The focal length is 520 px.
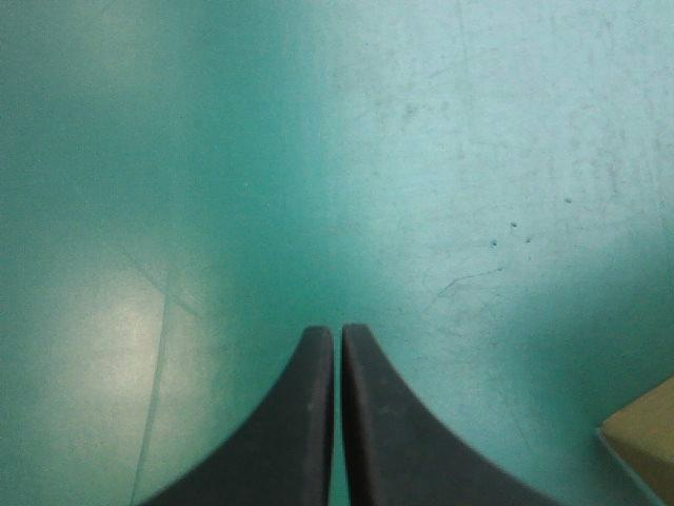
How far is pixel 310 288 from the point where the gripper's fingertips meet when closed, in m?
0.144

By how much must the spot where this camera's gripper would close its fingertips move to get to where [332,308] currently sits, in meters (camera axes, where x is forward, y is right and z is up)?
(0.143, -0.002, -0.010)

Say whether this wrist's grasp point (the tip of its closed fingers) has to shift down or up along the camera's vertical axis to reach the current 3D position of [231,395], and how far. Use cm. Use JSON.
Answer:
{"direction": "down", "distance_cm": 5.3}

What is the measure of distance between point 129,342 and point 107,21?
0.167m

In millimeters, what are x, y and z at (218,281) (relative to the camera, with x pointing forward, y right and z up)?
(265, -58, -28)

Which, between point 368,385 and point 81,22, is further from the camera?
point 81,22

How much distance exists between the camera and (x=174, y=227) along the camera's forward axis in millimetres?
267

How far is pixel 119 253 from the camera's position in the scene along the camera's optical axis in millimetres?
266

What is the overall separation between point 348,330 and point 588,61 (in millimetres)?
227

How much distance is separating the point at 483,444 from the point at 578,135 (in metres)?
0.161

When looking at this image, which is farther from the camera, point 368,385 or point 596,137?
point 596,137

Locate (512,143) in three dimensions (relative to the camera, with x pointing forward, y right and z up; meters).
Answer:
(0.266, 0.091, 0.042)

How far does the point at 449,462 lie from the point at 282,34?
24.7 cm

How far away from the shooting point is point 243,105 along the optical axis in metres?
0.271

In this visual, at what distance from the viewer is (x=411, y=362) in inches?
10.27

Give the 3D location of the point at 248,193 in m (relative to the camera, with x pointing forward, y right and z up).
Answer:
(0.267, -0.044, 0.017)

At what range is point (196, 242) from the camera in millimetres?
266

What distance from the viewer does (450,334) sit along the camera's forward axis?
0.856 feet

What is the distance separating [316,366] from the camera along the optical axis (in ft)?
0.313

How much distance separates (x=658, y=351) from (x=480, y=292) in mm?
90

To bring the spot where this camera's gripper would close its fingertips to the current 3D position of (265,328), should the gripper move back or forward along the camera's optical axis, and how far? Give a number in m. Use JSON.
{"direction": "forward", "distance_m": 0.143}

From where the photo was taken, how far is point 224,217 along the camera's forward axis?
0.267 m

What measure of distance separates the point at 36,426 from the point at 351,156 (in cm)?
20.7

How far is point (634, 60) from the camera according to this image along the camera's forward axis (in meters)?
0.268

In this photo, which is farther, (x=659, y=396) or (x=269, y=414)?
(x=659, y=396)
